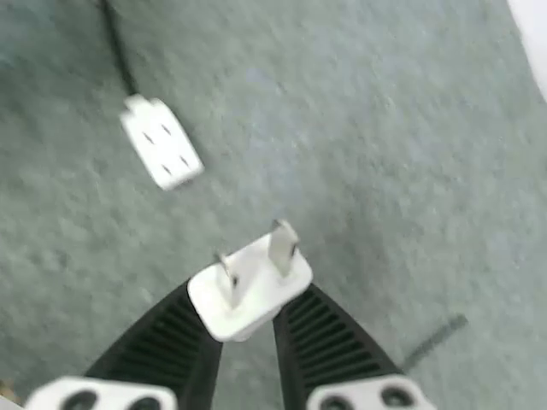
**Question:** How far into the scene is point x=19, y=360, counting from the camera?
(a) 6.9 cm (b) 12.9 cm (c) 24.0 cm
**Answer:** c

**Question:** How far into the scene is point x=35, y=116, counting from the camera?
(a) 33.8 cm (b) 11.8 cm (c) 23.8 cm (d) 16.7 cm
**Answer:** c

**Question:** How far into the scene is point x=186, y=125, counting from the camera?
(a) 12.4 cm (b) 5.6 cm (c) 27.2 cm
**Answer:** c

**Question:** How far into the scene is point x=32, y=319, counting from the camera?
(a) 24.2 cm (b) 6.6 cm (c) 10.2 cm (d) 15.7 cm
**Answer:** a

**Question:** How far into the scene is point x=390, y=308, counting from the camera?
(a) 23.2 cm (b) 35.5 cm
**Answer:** b

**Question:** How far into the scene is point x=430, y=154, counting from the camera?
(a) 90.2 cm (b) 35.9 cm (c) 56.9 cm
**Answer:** b

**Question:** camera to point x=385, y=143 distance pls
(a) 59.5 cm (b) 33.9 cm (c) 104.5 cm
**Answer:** b

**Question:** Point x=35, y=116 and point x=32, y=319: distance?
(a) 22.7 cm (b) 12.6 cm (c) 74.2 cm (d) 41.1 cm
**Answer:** b

